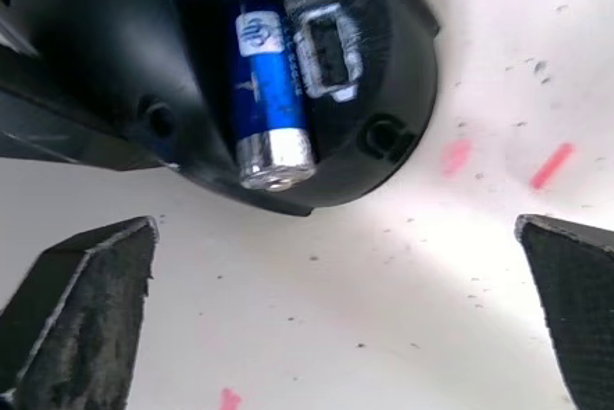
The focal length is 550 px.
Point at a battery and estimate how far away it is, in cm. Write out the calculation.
Position in the image: (275, 156)
Endpoints: (230, 94), (299, 81)
Apparent size = √((299 - 230)² + (94 - 81)²) = 70 px
Real size ≈ 1.3 cm
Depth = focal length · real size / apparent size = 550 · 1.3 / 70 = 10.2 cm
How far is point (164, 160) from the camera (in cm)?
10.8
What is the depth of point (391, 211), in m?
0.123
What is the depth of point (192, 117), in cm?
10.1
